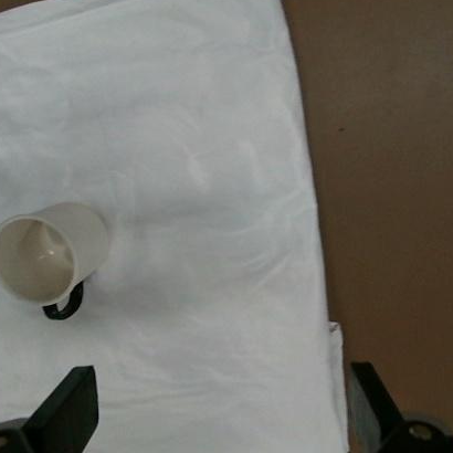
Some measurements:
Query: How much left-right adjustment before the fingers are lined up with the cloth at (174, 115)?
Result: I'd say 74 millimeters left.
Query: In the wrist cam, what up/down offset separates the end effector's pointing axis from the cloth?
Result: It's 135 millimeters up.
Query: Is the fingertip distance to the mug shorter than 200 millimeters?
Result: No
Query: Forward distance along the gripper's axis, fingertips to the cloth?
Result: 332 millimeters along the approach axis.
